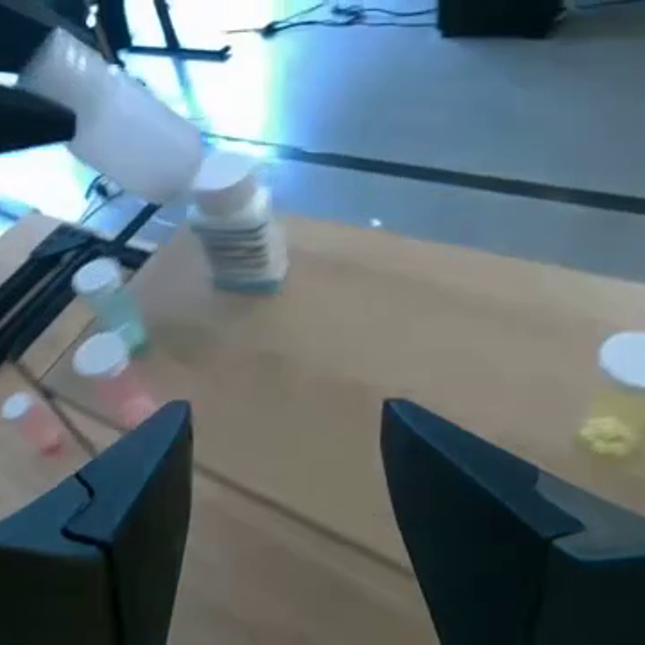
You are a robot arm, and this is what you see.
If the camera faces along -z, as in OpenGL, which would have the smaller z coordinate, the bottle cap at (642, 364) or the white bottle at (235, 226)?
the white bottle
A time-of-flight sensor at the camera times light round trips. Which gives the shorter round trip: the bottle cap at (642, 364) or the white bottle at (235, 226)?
the bottle cap
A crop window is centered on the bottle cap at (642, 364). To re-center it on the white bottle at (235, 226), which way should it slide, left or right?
left
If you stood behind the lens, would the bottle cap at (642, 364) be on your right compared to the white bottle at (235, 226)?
yes
